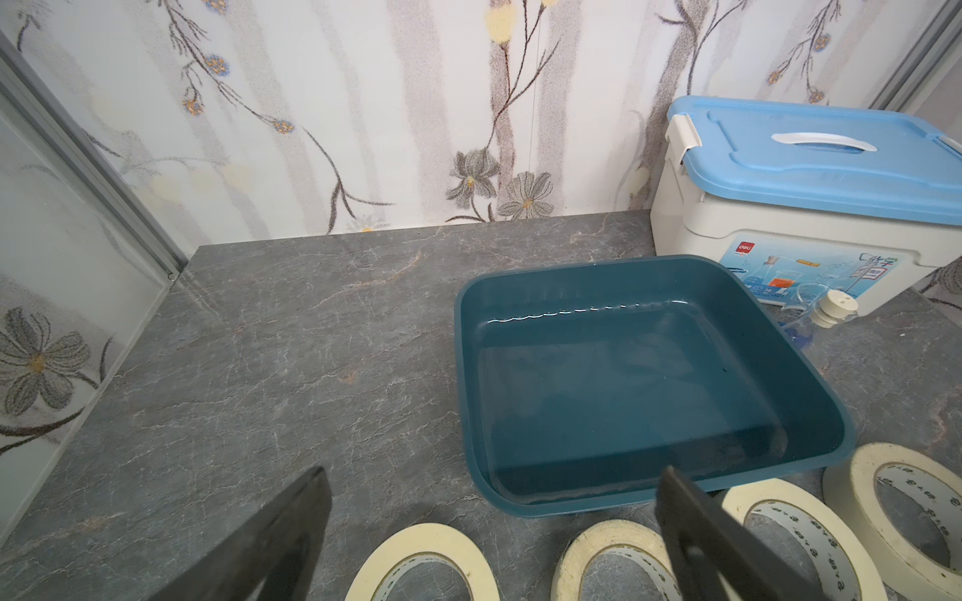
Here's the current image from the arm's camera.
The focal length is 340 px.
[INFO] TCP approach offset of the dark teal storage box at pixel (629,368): 26.0 cm
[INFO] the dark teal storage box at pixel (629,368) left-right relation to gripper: right
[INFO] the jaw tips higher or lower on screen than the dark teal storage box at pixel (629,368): lower
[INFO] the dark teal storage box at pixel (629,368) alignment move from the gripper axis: 16.7 cm to the right, 16.4 cm down
